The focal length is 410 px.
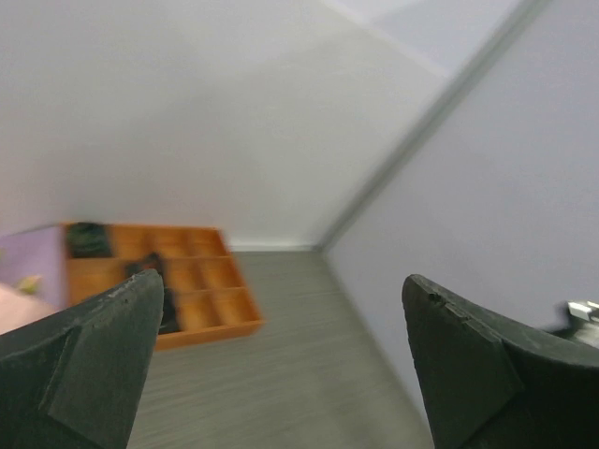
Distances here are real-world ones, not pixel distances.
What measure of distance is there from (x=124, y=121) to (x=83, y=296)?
0.287m

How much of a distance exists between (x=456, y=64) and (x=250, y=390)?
0.810 m

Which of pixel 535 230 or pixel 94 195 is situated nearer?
pixel 94 195

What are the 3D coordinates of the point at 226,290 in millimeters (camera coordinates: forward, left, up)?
(805, 146, -132)

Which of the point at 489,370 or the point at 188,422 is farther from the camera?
the point at 188,422

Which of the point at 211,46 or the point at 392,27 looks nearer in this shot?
the point at 211,46

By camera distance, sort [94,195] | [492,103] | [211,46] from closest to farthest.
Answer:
[211,46] < [94,195] < [492,103]

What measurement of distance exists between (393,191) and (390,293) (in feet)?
0.881

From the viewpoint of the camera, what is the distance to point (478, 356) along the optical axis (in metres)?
0.088

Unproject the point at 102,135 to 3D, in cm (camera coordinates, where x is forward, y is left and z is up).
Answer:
(63.5, 31.5, 14.3)

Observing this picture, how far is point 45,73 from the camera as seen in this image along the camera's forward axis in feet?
1.722

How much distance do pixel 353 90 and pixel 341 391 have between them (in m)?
0.618

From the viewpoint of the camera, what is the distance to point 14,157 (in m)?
0.591

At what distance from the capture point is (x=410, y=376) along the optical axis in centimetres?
99.1

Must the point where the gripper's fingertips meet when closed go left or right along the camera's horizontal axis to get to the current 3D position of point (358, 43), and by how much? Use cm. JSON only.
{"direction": "right", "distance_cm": 11.4}

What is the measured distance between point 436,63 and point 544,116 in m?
0.243

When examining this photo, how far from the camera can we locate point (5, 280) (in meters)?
0.608

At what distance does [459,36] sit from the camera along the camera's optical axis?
2.760 feet

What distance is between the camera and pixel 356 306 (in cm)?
105.7

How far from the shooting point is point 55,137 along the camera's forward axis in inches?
23.61

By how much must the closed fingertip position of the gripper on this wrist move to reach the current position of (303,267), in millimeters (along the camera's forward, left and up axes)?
(899, -17, -91)

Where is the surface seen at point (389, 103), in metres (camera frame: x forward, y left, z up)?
(0.900, -0.199, 0.268)

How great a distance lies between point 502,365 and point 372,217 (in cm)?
105.7

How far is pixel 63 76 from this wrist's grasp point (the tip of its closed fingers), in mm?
548

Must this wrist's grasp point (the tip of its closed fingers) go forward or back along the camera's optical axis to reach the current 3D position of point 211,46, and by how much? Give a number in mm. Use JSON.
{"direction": "forward", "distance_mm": 460}

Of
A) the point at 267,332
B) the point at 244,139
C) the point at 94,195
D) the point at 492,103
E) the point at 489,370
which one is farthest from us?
the point at 492,103

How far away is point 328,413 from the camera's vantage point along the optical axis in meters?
0.787
